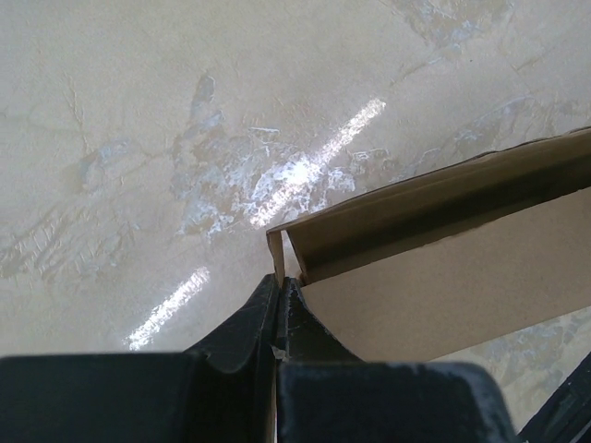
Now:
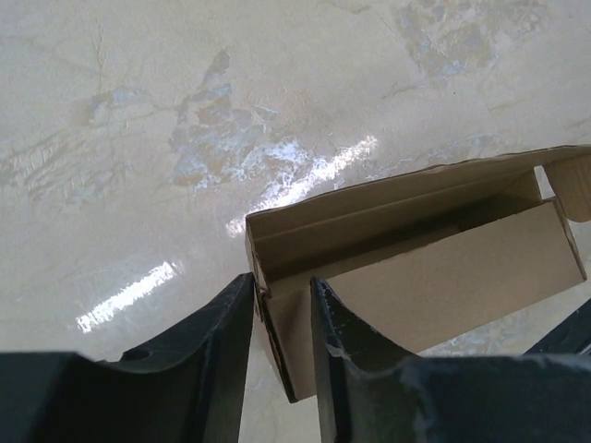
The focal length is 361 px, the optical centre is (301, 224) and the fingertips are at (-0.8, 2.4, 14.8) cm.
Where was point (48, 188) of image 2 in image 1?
[59, 267]
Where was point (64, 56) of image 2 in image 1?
[40, 123]
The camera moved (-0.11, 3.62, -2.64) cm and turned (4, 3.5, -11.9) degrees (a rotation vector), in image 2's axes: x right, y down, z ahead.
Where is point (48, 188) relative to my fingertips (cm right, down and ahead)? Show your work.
Same point in image 1: (59, 267)
Lens distortion: small
With the camera's turn undone = (59, 267) rotated by (-4, -3.5, 11.9) degrees = (18, 239)
Parallax in y = 239 - 188 = 51 px
Pixels from centre = 239 - 224 = 15 px
Depth = (focal length · move down - pixels from centre · move ahead) / parallax = (361 · 3.62 - 15 · (-2.64)) / 51 = (1306.82 - (-39.6)) / 51 = 1346.42 / 51 = 26.4 cm
Right of the camera ≈ -18.7 cm
Down from the camera ≈ -2.7 cm
From the fingertips = (right, down, depth) - fingertips = (-18.7, -2.7, 26.4) - (-0.8, 2.4, 14.8) = (-17.9, -5.1, 11.6) cm
Would the fingertips close on that exact spot? no
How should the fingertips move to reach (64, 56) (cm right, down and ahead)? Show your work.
Same point in image 1: (40, 123)
Lens distortion: small
With the camera's turn undone = (40, 123) rotated by (-4, -3.5, 11.9) degrees = (36, 91)
Parallax in y = 91 - 56 = 35 px
Pixels from centre = 91 - 224 = -133 px
Depth = (focal length · move down - pixels from centre · move ahead) / parallax = (361 · 3.62 - (-133) · (-2.64)) / 35 = (1306.82 - 351.12) / 35 = 955.7 / 35 = 27.3 cm
Right of the camera ≈ -18.2 cm
Down from the camera ≈ -12.9 cm
From the fingertips = (right, down, depth) - fingertips = (-18.2, -12.9, 27.3) - (-0.8, 2.4, 14.8) = (-17.4, -15.3, 12.5) cm
Would the fingertips close on that exact spot? no
